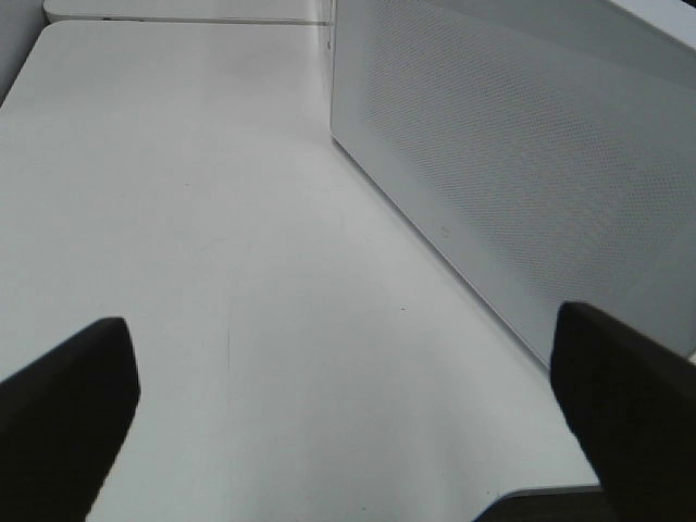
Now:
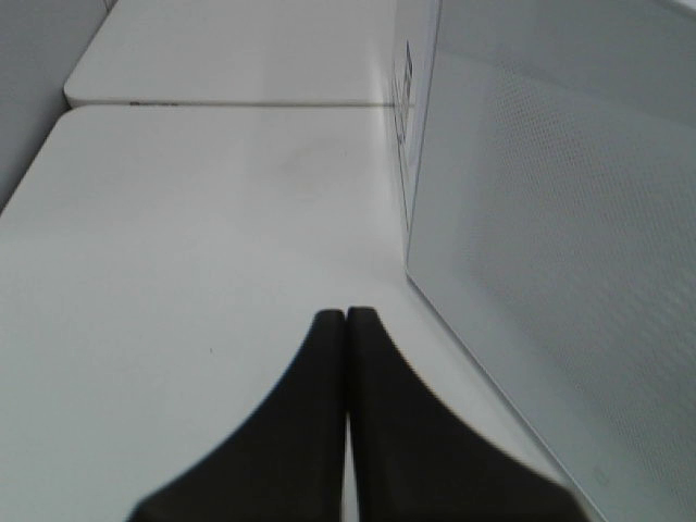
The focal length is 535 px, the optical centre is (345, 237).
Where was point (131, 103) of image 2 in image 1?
[103, 19]
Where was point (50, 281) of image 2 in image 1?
[56, 144]
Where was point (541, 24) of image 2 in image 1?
out of view
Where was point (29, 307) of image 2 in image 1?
[43, 160]
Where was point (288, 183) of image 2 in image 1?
[240, 79]
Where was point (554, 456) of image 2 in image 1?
[425, 239]
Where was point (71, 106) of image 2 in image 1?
[50, 21]
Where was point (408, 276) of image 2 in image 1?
[332, 138]
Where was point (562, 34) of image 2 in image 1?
out of view
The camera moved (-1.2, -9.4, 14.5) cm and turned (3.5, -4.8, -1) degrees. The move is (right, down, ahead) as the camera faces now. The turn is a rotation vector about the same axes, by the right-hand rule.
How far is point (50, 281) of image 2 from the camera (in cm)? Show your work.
Match in image 1: (56, 144)
Lens distortion: small
Corrected for the turn = (56, 144) rotated by (-3.5, 4.8, 1) degrees = (115, 176)
Parallax in y = 176 - 281 = -105 px
Pixels from centre = 176 - 237 = -61 px
Depth = (focal length · move down - pixels from centre · move ahead) / parallax = (535 · (-9.4) - (-61) · 14.5) / (-105) = (-5029 - (-884.5)) / (-105) = -4144.5 / (-105) = 39.5 cm
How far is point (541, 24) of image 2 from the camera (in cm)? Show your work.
Match in image 1: out of view, so can't triangulate
Depth by eye ≈ 21.4 cm
